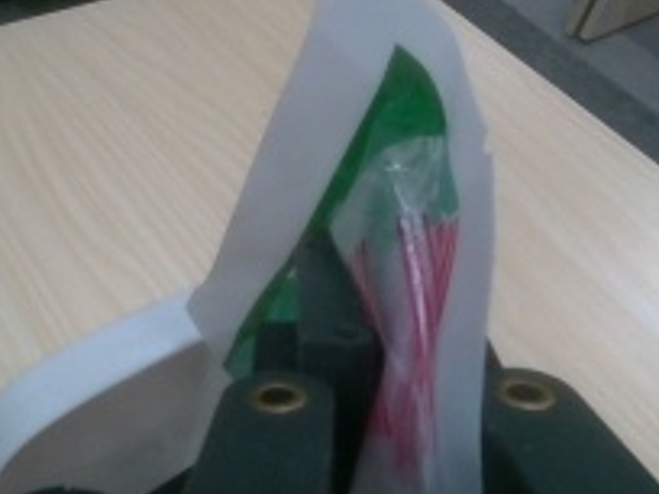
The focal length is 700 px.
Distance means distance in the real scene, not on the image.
Operator: How far are point 130,156 and point 146,266 from each other?
Robot: 0.078 meters
Operator: what depth is point 318,356 at
Robot: 0.081 meters
Operator: Along the viewing direction, how far away is point 172,382?
Robot: 0.109 meters
Operator: What depth does the camera see point 130,156 at?
Robot: 0.391 meters
Operator: Depth comparison between point 134,427 and point 615,224: which is farther?
Robot: point 615,224
Operator: I want to know how far point 172,382 is from point 615,224.
Robot: 0.368 meters
Operator: Can you estimate how far point 318,356 is from point 134,427?
Robot: 0.045 meters
Operator: Could you estimate how far point 146,266 is from the camera?
Robot: 0.348 meters
